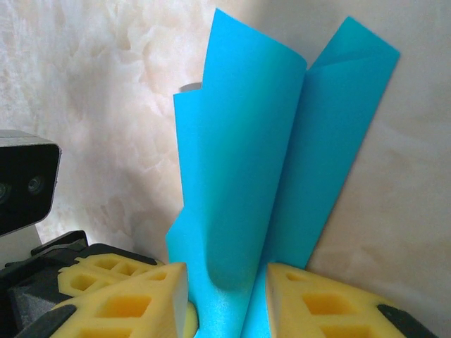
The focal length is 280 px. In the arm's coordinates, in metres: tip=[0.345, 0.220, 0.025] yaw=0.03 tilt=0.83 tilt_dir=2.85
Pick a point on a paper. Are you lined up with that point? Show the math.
Paper: at (243, 175)
Where the gripper would land if lowered straight down: (227, 276)
Offset right in the image ≈ 0.007 m
Offset up in the image ≈ 0.037 m
Image right, in the arm's axes = (cos(yaw), sin(yaw)) = (cos(0.03), sin(0.03)) = (1.000, 0.030)
Image up, in the arm's axes = (-sin(yaw), cos(yaw)) = (-0.030, 1.000)
Move = offset right * image right + offset up * image up = 0.007 * (1.000, 0.030) + 0.037 * (-0.030, 1.000) = (0.006, 0.037) m
Target = tip + move = (0.345, 0.220) + (0.006, 0.037) = (0.351, 0.257) m
Distance to move = sqrt(0.006^2 + 0.037^2) = 0.037 m
Lined up (within 0.02 m)? 0.037 >= 0.02, so no
